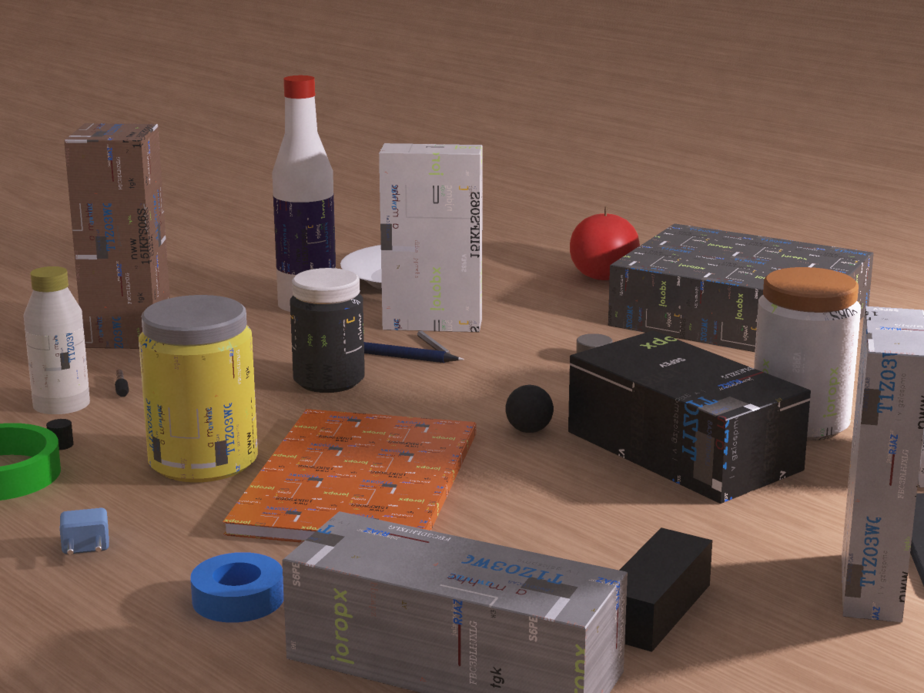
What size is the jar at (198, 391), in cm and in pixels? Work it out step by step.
True span ≈ 14.6 cm
Edges: (191, 295), (206, 481)
Span in the image = √((206 - 191)² + (481 - 295)²) = 187 px
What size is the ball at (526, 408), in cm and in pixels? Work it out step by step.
True span ≈ 3.9 cm
Edges: (505, 408), (553, 408)
Span in the image = 553 - 505 = 48 px
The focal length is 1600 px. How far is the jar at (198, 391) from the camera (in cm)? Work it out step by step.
Distance = focal length × true span / span in the image = 1600 × 14.6 / 187 = 124.9 cm
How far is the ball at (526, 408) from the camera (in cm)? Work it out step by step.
Distance = focal length × true span / span in the image = 1600 × 3.9 / 48 = 130.0 cm
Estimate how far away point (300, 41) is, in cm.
307.5
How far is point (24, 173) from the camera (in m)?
2.13
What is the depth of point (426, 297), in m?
1.54
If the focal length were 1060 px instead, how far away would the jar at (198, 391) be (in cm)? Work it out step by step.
Distance = focal length × true span / span in the image = 1060 × 14.6 / 187 = 82.8 cm
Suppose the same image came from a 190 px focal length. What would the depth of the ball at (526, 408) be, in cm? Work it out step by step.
Distance = focal length × true span / span in the image = 190 × 3.9 / 48 = 15.4 cm
